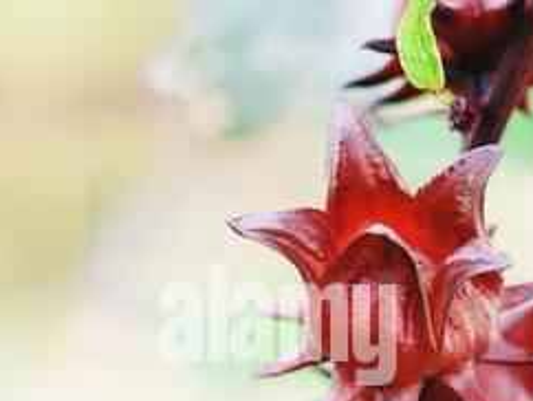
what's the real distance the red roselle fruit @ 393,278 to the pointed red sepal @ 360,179 ~1.5 cm.
